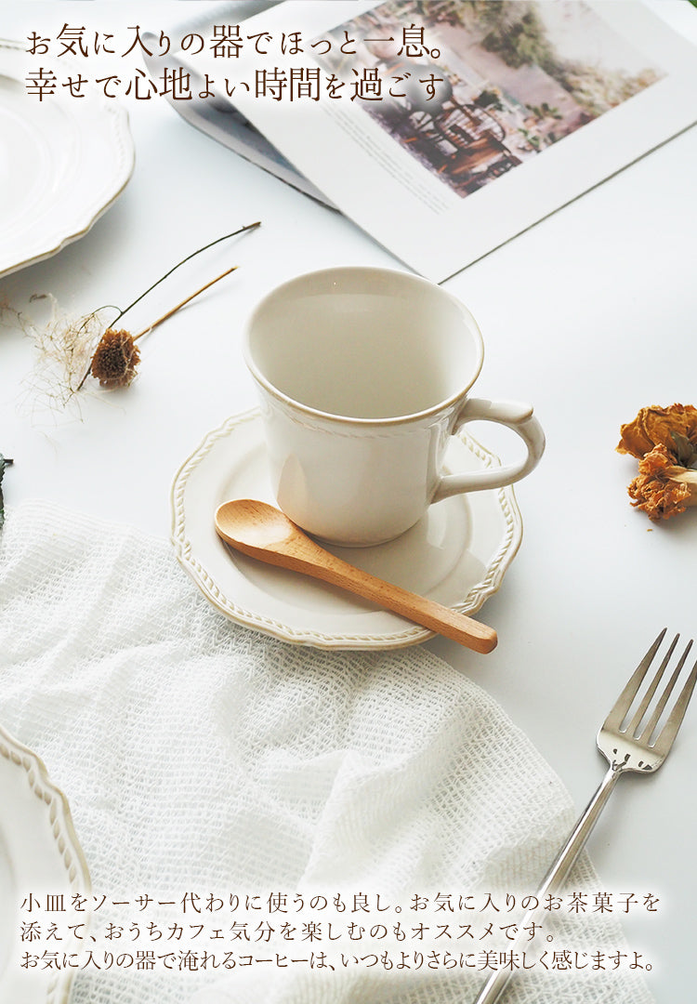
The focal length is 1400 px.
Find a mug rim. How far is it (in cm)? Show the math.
Pixel: (348, 417)
Edges: (244, 343), (483, 358)
Apparent size = √((483 - 244)² + (358 - 343)²) = 239 px
True size ≈ 8.8 cm
Distance from the camera = focal length × true size / apparent size = 1400 × 8.8 / 239 = 51.5 cm
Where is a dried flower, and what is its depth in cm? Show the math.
Pixel: (95, 341)
Edges: (28, 396), (259, 225)
Apparent size = √((259 - 28)² + (396 - 225)²) = 287 px
True size ≈ 13.0 cm
Distance from the camera = focal length × true size / apparent size = 1400 × 13.0 / 287 = 63.4 cm
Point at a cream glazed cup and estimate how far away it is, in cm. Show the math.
Pixel: (371, 400)
Edges: (319, 271), (419, 518)
Apparent size = √((419 - 319)² + (518 - 271)²) = 266 px
True size ≈ 10.6 cm
Distance from the camera = focal length × true size / apparent size = 1400 × 10.6 / 266 = 55.8 cm
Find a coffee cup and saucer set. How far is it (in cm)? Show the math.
Pixel: (359, 460)
Edges: (310, 643), (407, 273)
Apparent size = √((407 - 310)² + (643 - 273)²) = 383 px
True size ≈ 15.2 cm
Distance from the camera = focal length × true size / apparent size = 1400 × 15.2 / 383 = 55.6 cm
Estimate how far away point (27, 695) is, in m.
0.518
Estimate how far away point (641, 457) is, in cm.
61.7
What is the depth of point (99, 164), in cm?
71.4
